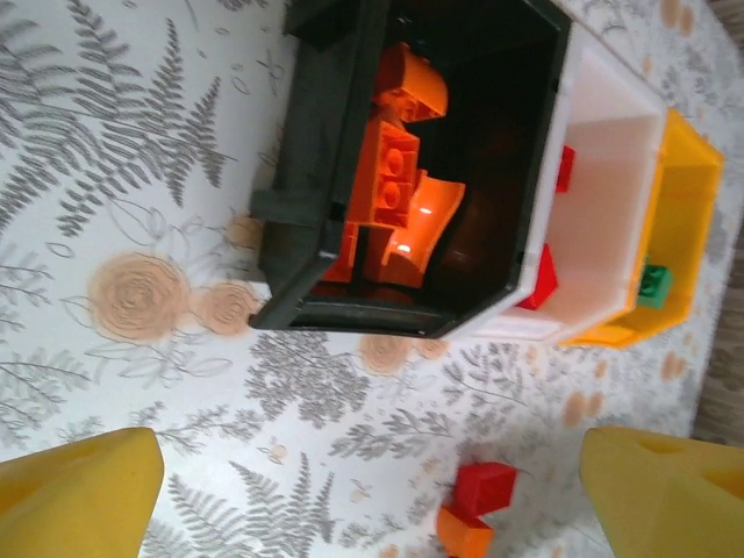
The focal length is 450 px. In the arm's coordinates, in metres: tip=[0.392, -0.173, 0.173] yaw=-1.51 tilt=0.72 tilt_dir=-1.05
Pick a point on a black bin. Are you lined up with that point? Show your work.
Black bin: at (496, 51)
Spot straight below the gripper: (183, 315)
Offset right in the picture ≈ 0.165 m
Offset up in the picture ≈ 0.135 m
Picture right, in the arm's axes = (cos(yaw), sin(yaw)) = (cos(-1.51), sin(-1.51)) = (0.061, -0.998)
Picture up, in the arm's axes = (-sin(yaw), cos(yaw)) = (0.998, 0.061)
Move = offset right × picture right + offset up × picture up = 0.165 × (0.061, -0.998) + 0.135 × (0.998, 0.061) = (0.145, -0.156) m
Target = tip + move = (0.392, -0.173) + (0.145, -0.156) = (0.537, -0.329) m
Length of the move = √(0.145² + (-0.156)²) = 0.213 m
Lined up (within 0.02 m)? 0.213 ≥ 0.02, so no
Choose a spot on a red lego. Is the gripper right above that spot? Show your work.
Red lego: at (484, 487)
Spot straight below the gripper: (183, 315)
Offset right in the picture ≈ 0.199 m
Offset up in the picture ≈ -0.163 m
Picture right, in the arm's axes = (cos(yaw), sin(yaw)) = (cos(-1.51), sin(-1.51)) = (0.061, -0.998)
Picture up, in the arm's axes = (-sin(yaw), cos(yaw)) = (0.998, 0.061)
Move = offset right × picture right + offset up × picture up = 0.199 × (0.061, -0.998) + (-0.163) × (0.998, 0.061) = (-0.151, -0.209) m
Target = tip + move = (0.392, -0.173) + (-0.151, -0.209) = (0.241, -0.382) m
Length of the move = √((-0.151)² + (-0.209)²) = 0.258 m
Lined up (within 0.02 m)? 0.258 ≥ 0.02, so no
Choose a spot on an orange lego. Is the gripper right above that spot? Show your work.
Orange lego: at (409, 86)
Spot straight below the gripper: (183, 315)
Offset right in the picture ≈ 0.109 m
Offset up in the picture ≈ 0.111 m
Picture right, in the arm's axes = (cos(yaw), sin(yaw)) = (cos(-1.51), sin(-1.51)) = (0.061, -0.998)
Picture up, in the arm's axes = (-sin(yaw), cos(yaw)) = (0.998, 0.061)
Move = offset right × picture right + offset up × picture up = 0.109 × (0.061, -0.998) + 0.111 × (0.998, 0.061) = (0.117, -0.102) m
Target = tip + move = (0.392, -0.173) + (0.117, -0.102) = (0.509, -0.275) m
Length of the move = √(0.117² + (-0.102)²) = 0.155 m
Lined up (within 0.02 m)? 0.155 ≥ 0.02, so no
